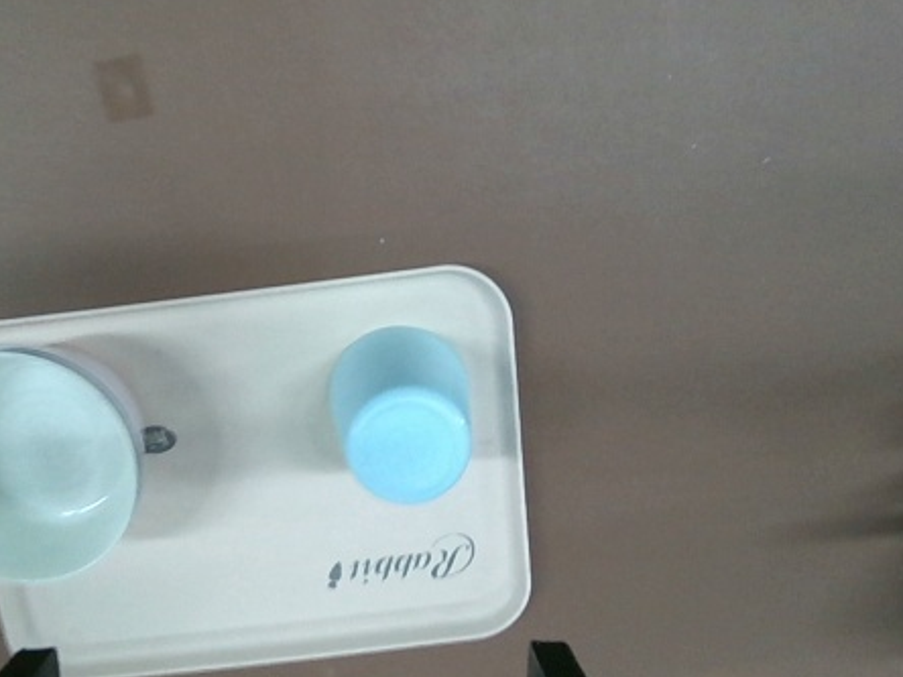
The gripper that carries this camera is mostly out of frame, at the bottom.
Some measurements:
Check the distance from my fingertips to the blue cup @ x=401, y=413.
186 millimetres from the fingertips.
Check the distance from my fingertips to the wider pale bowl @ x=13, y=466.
309 millimetres from the fingertips.
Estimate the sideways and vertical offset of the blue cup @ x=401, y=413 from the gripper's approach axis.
The gripper should go 33 millimetres to the right and 23 millimetres up.
